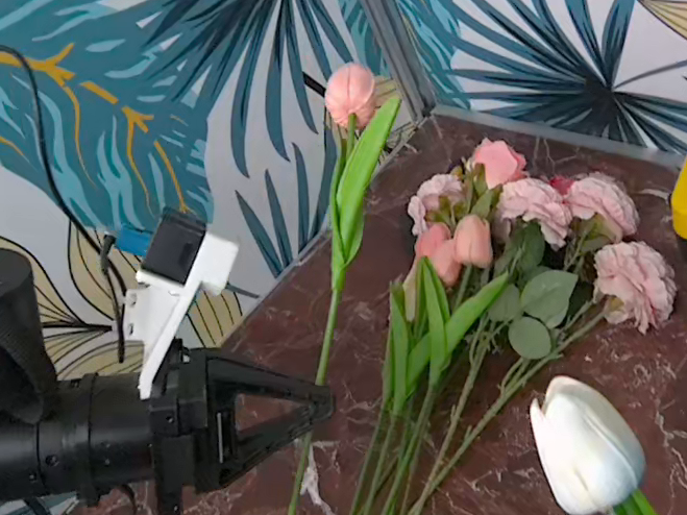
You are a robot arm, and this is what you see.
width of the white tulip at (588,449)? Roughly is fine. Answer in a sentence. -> The true width of the white tulip at (588,449) is 3 cm.
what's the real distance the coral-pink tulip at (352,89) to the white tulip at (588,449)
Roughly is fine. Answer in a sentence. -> The distance from the coral-pink tulip at (352,89) to the white tulip at (588,449) is 28 cm.
